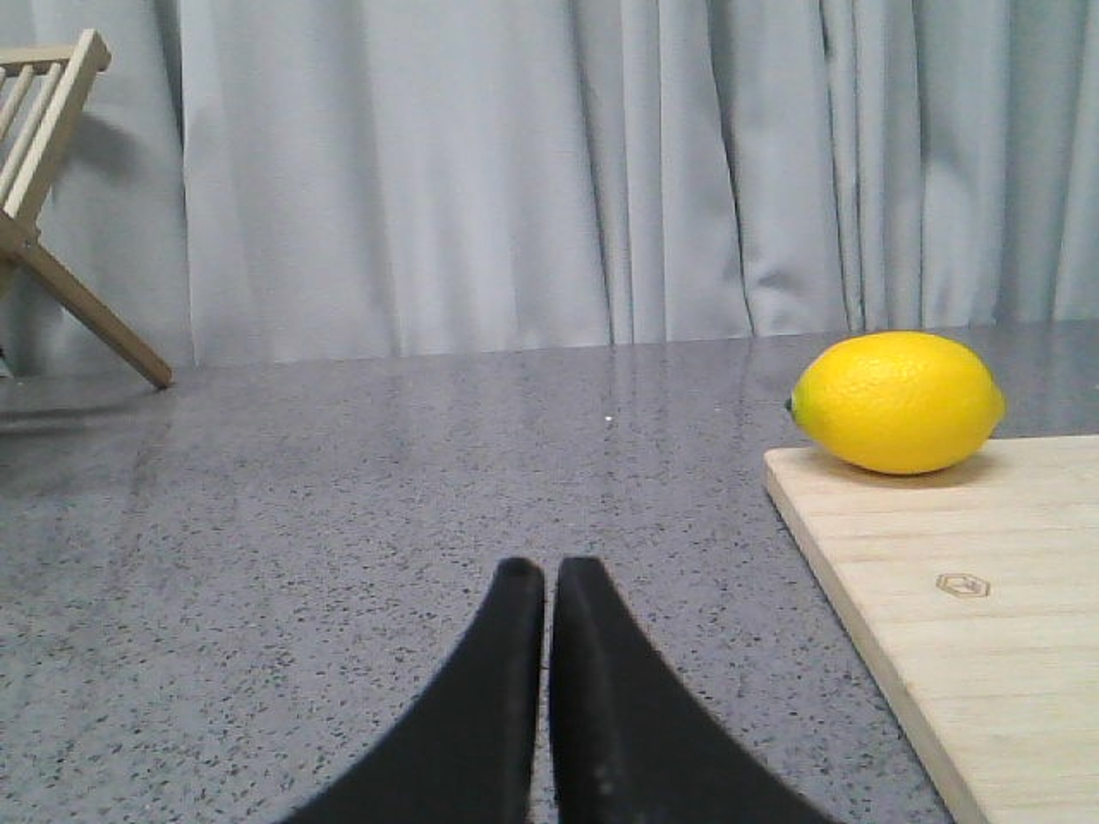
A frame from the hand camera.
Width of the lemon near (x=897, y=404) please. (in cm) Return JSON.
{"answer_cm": 6.4}
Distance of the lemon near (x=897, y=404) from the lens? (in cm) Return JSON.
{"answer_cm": 36.5}
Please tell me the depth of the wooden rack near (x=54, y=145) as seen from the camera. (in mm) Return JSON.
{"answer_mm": 585}
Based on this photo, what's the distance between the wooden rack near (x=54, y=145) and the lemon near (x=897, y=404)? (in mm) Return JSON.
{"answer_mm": 562}
